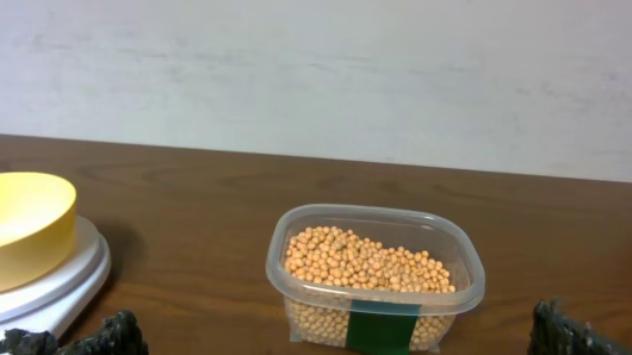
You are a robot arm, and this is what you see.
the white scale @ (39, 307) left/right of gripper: left
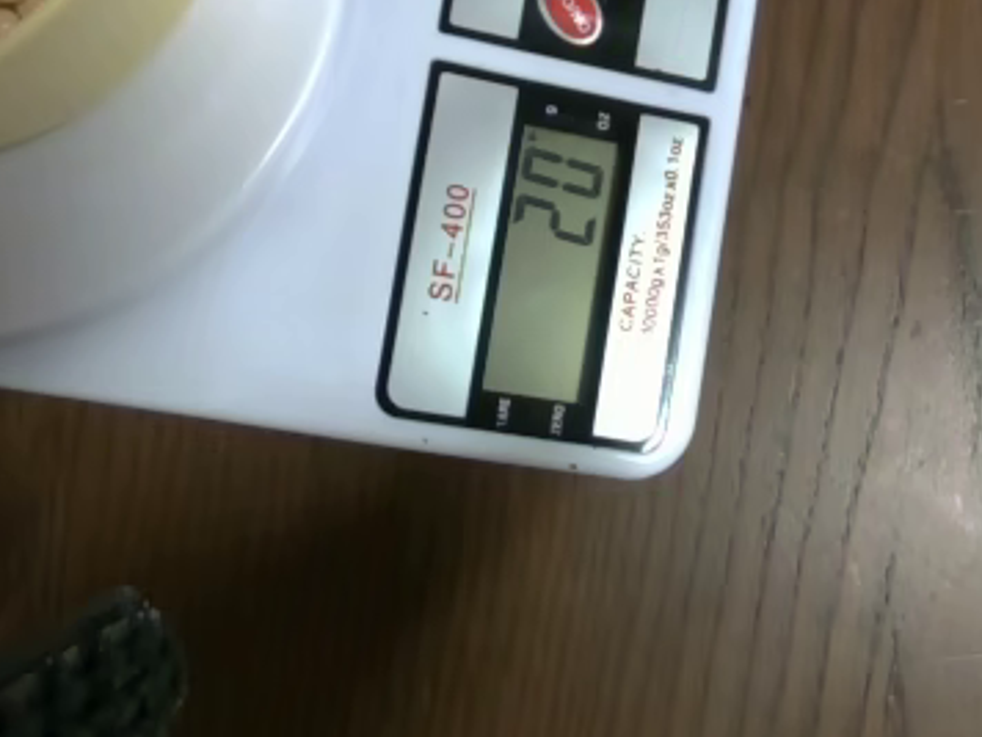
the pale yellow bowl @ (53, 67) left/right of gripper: left
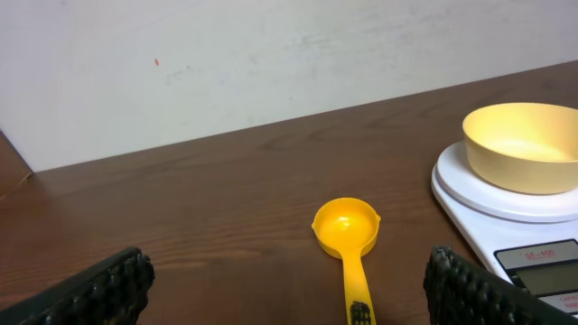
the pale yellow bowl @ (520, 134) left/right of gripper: right
